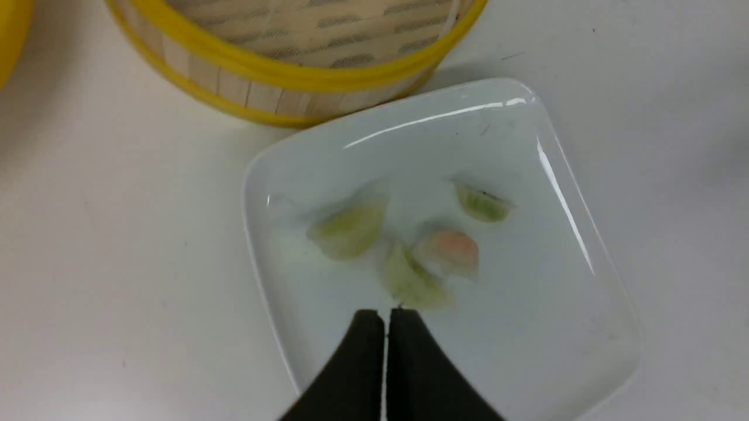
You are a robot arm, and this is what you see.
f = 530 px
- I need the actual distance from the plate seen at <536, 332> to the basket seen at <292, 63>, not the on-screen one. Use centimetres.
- 24.4 centimetres
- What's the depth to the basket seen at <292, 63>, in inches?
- 11.5 inches
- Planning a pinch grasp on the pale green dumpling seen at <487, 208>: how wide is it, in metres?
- 0.020 metres
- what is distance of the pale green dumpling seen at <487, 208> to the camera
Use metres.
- 0.377 metres
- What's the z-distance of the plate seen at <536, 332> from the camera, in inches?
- 14.7 inches
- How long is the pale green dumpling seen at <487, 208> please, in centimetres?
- 4.1 centimetres
